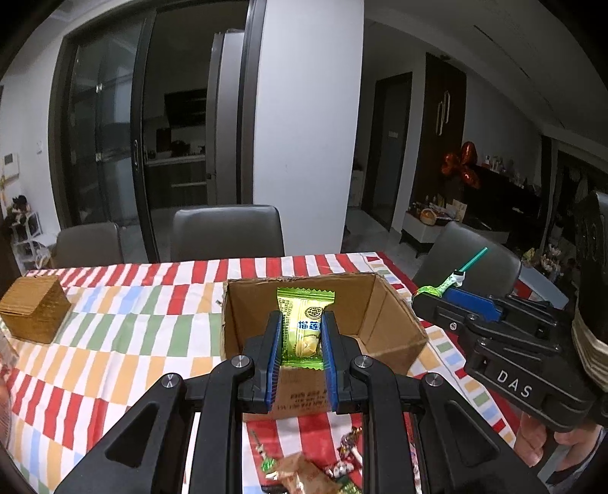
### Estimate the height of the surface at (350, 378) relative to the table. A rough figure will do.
27 centimetres

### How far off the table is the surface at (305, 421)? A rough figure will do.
0 centimetres

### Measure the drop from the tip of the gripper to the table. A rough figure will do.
25 centimetres

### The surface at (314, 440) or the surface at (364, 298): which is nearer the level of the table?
the surface at (314, 440)

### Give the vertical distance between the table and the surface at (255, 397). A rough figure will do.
27 centimetres

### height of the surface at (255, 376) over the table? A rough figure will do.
27 centimetres

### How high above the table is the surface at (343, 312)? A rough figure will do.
8 centimetres

